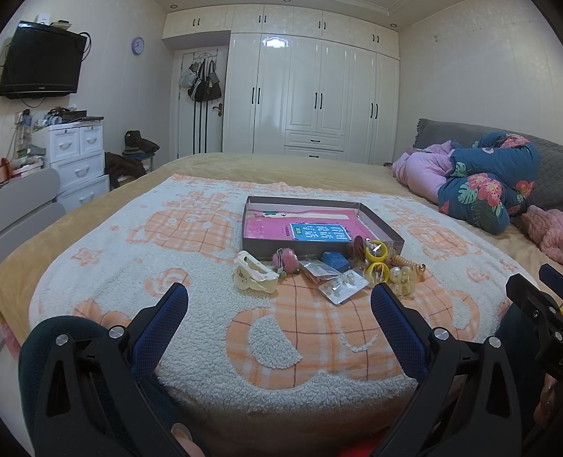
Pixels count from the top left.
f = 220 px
closer: pixel [285, 348] or pixel [311, 106]:
Pixel [285, 348].
pixel [302, 79] distance from lens:
241.5 cm.
true distance pixel [375, 362] to pixel [174, 57]:
406.3 cm.
